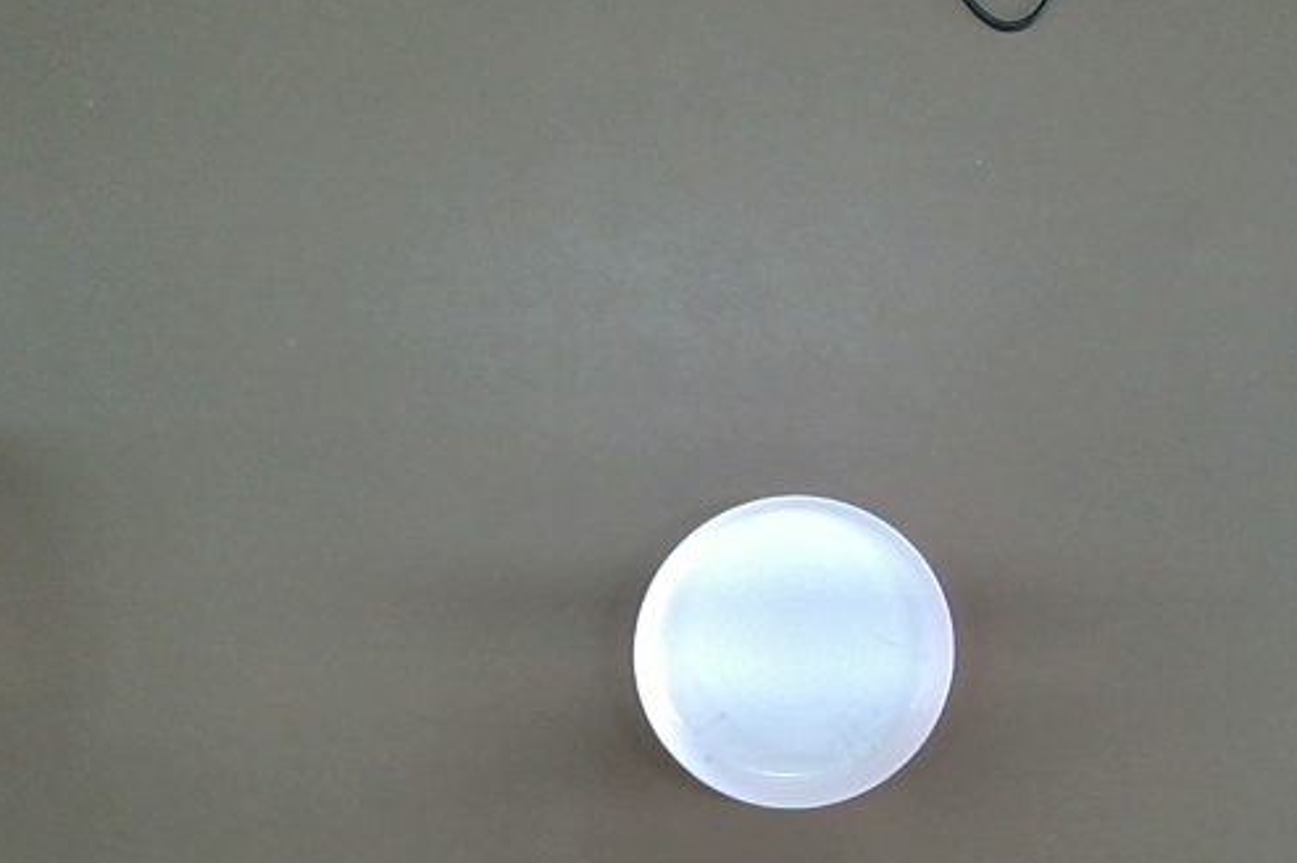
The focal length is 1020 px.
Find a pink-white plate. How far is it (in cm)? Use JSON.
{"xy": [795, 651], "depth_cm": 60.2}
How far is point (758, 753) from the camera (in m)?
0.61
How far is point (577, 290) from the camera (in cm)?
56.8
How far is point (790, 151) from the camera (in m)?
0.56
